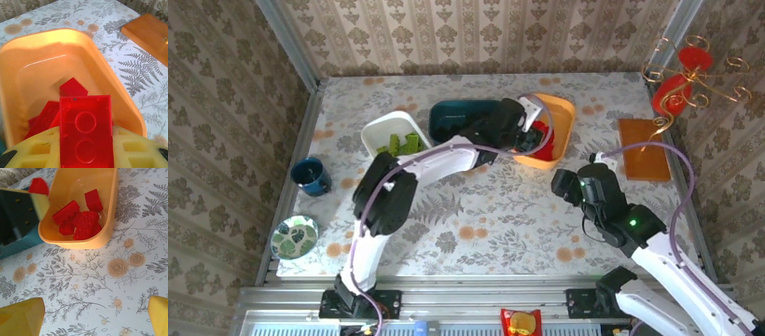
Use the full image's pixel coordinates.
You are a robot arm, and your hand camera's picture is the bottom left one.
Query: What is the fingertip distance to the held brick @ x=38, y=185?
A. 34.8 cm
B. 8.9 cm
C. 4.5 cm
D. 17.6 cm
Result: D.
